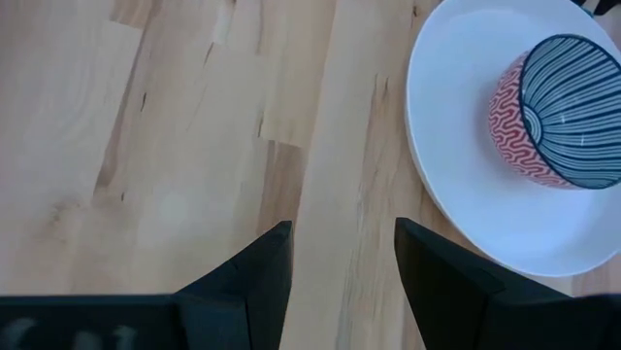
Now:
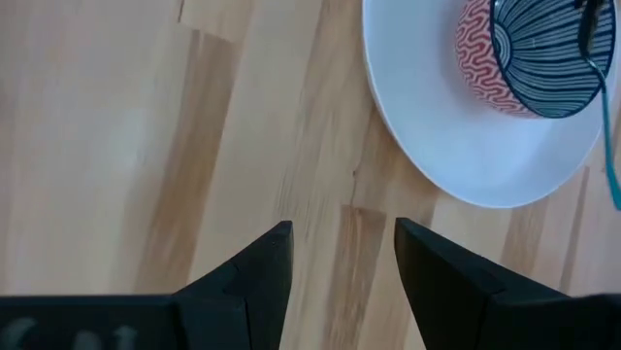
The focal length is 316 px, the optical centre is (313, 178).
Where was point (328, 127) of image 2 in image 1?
[385, 211]
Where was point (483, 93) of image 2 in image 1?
[524, 171]
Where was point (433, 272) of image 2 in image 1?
on the gripper
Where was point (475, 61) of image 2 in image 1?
[513, 145]
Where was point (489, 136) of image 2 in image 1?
[535, 205]
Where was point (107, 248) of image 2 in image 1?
hidden
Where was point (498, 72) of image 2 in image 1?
[535, 152]
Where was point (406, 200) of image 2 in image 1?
hidden
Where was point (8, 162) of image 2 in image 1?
[130, 263]
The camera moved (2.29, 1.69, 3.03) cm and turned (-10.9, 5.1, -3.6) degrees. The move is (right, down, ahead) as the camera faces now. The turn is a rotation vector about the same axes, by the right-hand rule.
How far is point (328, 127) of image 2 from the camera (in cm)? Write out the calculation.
Same point in image 1: (385, 211)
Lens distortion: small
Corrected for the turn = (385, 211) rotated by (10.9, -5.1, 3.6) degrees = (355, 154)
Parallax in x = 355 - 328 = 27 px
Pixels from centre = 355 - 313 = 42 px
Depth = (focal length * move right - pixels from centre * move ahead) / parallax = (316 * 2.29 - 42 * 3.03) / 27 = (723.64 - 127.26) / 27 = 596.38 / 27 = 22.1 cm
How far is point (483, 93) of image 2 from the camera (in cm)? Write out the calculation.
Same point in image 1: (524, 171)
Lens distortion: small
Corrected for the turn = (524, 171) rotated by (10.9, -5.1, 3.6) degrees = (491, 124)
Parallax in y = 124 - 93 = 31 px
Pixels from centre = 124 - 178 = -54 px
Depth = (focal length * move down - pixels from centre * move ahead) / parallax = (316 * 1.69 - (-54) * 3.03) / 31 = (534.04 - (-163.62)) / 31 = 697.66 / 31 = 22.5 cm
